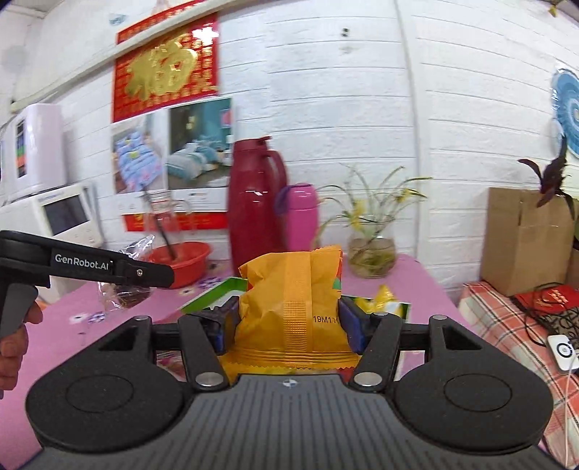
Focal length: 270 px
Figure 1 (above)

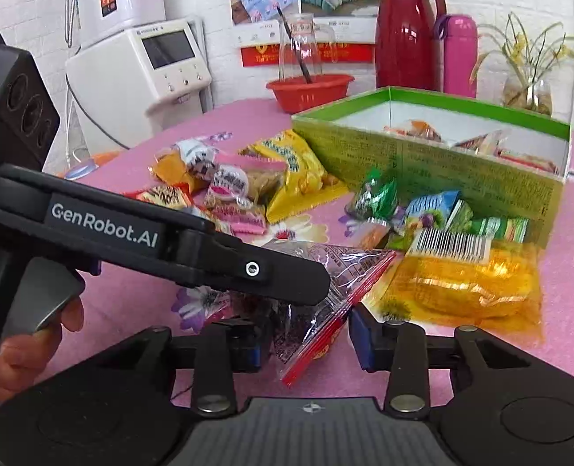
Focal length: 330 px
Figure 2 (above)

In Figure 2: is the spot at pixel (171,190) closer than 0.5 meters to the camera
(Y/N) Y
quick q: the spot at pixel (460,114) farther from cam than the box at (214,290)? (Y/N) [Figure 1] Y
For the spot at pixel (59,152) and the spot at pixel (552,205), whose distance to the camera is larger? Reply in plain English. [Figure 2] Looking at the spot at pixel (59,152) and the spot at pixel (552,205), the one further back is the spot at pixel (59,152).
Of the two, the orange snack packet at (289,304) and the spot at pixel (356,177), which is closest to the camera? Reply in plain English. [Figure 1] Of the spot at pixel (356,177) and the orange snack packet at (289,304), the one nearer the lens is the orange snack packet at (289,304).
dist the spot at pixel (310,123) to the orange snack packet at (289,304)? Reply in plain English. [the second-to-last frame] As the crow flies, the spot at pixel (310,123) to the orange snack packet at (289,304) is 0.557 meters.
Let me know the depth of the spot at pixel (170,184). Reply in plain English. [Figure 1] The spot at pixel (170,184) appears at a camera distance of 0.649 meters.
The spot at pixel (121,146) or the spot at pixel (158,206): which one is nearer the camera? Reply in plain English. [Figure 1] Looking at the spot at pixel (121,146) and the spot at pixel (158,206), the camera sits closer to the spot at pixel (158,206).
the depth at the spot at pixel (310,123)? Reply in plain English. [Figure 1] The spot at pixel (310,123) has a depth from the camera of 0.592 meters.
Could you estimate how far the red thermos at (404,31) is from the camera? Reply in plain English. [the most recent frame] The distance from the camera to the red thermos at (404,31) is 0.507 meters.
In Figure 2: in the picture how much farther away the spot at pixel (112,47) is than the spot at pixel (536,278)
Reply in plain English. Measured from the camera, the spot at pixel (112,47) sits behind the spot at pixel (536,278) by 0.534 meters.
